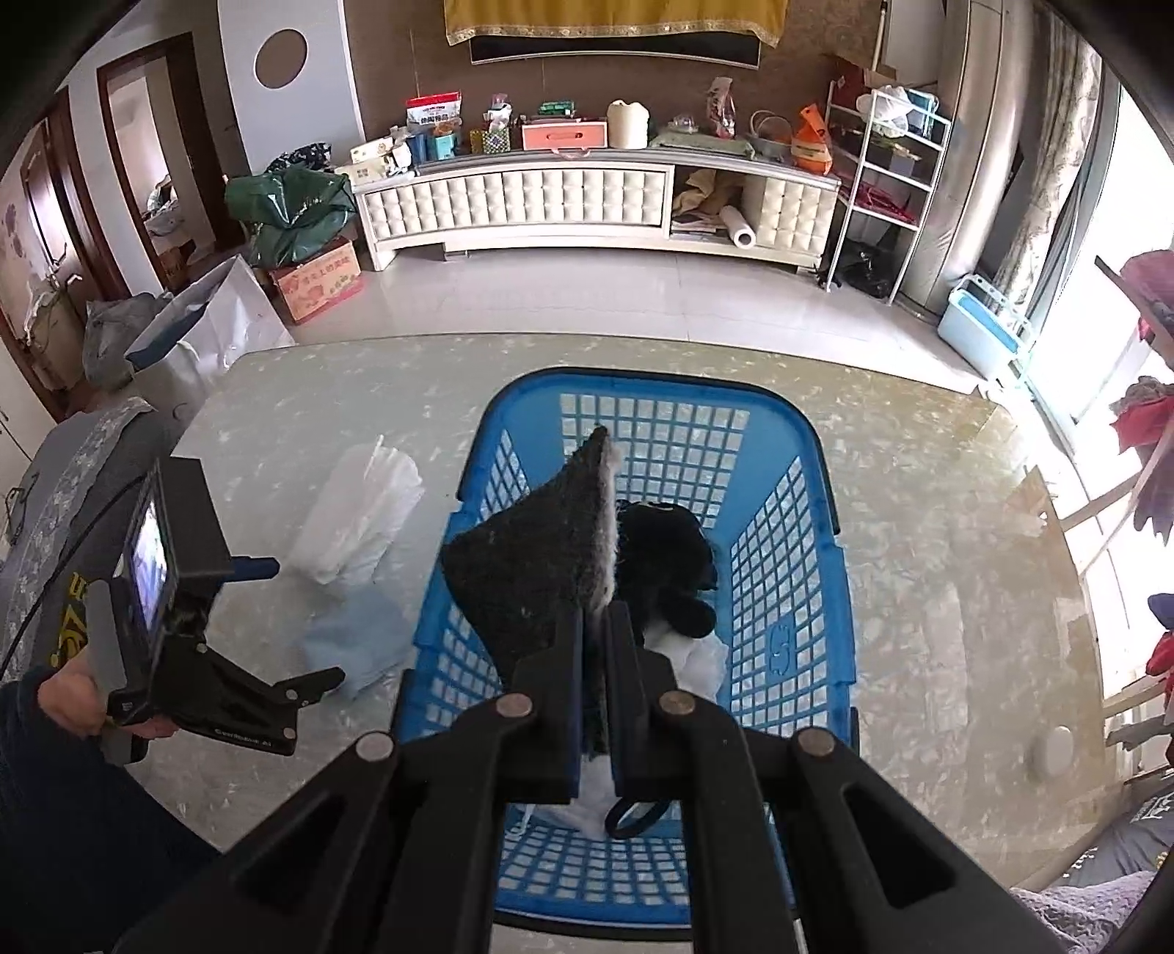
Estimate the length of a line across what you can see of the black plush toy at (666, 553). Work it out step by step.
Actual size ≈ 7.0 cm
Endpoints: (665, 621), (668, 504)
Size in pixels = √((668 − 665)² + (621 − 504)²) = 117 px
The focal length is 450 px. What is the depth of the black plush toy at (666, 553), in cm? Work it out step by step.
Depth = focal length × actual size ÷ size in pixels = 450 × 7.0 ÷ 117 = 26.9 cm
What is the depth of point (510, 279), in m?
1.339
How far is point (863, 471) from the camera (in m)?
0.366
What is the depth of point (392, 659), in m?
0.279
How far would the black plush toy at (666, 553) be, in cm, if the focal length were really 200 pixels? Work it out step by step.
Depth = focal length × actual size ÷ size in pixels = 200 × 7.0 ÷ 117 = 12.0 cm
